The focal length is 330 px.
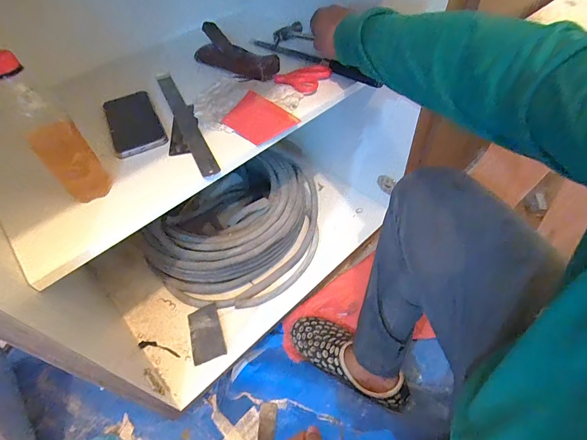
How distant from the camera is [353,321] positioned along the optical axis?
0.804 meters

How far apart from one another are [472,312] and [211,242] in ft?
1.616

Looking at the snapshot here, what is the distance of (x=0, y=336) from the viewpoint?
28.2 centimetres

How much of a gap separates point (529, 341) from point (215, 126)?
47.7cm

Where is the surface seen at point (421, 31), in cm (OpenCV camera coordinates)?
(14.8, -21.9, 38.3)

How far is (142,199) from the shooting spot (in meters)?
0.457

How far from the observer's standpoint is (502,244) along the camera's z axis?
16.65 inches

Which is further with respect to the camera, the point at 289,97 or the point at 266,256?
the point at 266,256

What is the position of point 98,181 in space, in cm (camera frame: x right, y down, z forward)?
(-25.5, -5.0, 42.9)

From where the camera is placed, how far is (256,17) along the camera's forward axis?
75.6cm

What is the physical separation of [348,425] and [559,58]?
26.85 inches

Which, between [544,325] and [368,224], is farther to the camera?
[368,224]

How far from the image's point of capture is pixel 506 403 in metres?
0.288

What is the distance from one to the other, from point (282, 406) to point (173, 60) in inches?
31.59

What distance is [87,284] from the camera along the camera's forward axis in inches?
28.75

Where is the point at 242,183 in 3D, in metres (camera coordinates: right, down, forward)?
(-0.139, -0.101, 0.900)

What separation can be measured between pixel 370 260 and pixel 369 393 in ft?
0.977

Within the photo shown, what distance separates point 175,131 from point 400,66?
13.59 inches

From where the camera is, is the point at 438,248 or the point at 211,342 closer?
the point at 438,248

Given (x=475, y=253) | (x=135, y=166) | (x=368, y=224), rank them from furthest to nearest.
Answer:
(x=368, y=224) → (x=135, y=166) → (x=475, y=253)

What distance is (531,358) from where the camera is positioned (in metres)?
0.274

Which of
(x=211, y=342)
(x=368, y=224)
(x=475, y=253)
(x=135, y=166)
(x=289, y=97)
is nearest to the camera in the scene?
(x=475, y=253)

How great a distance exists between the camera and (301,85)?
571mm
